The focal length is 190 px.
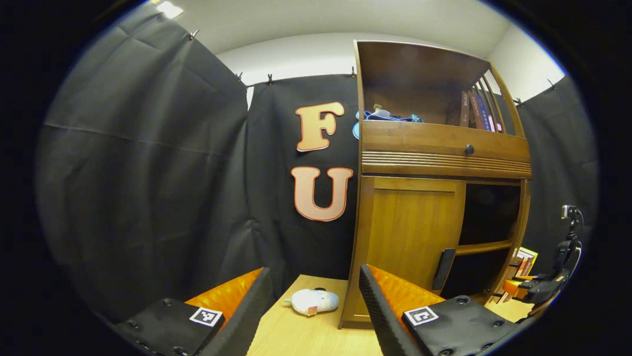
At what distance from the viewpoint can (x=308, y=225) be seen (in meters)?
0.991

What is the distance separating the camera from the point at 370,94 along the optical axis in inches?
31.82

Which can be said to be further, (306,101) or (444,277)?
(306,101)

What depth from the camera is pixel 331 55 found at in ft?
3.727

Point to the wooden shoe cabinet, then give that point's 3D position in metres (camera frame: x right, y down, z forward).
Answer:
[410, 227], at (0.233, 0.138, 0.410)

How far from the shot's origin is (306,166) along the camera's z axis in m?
1.023

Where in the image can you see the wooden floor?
[303,352]

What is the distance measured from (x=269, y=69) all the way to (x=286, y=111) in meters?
0.541

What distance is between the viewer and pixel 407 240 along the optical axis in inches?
16.14

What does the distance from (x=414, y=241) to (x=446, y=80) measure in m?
0.837

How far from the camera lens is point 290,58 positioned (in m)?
1.206

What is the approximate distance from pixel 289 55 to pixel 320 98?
0.637 meters

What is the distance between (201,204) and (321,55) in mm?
1381

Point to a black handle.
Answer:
(444, 268)

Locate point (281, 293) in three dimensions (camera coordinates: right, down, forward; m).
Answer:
(-0.222, 0.841, 0.983)

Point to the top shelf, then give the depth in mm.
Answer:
[422, 95], 749 mm

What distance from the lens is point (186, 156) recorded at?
65.5cm

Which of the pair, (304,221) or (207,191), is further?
(304,221)

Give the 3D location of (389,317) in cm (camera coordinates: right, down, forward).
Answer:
(3.9, 8.3, 6.7)

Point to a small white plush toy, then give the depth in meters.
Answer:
[310,301], 0.551 meters

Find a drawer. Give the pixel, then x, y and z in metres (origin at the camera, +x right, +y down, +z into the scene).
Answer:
(445,145), at (0.326, -0.095, 0.388)

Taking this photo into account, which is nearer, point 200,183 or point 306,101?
point 200,183

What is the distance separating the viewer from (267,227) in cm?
102.5
